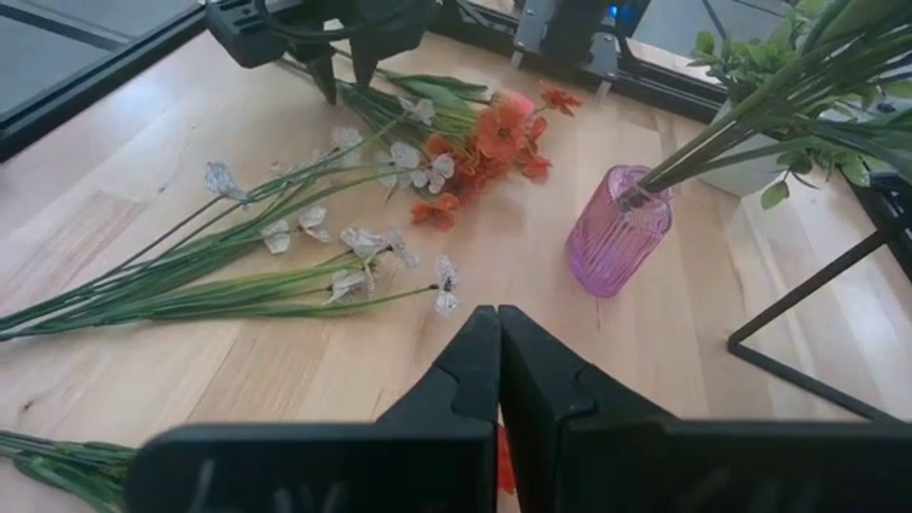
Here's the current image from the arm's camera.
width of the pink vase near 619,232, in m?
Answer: about 0.049m
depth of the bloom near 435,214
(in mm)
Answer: about 343mm
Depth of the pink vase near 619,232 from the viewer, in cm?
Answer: about 28.3cm
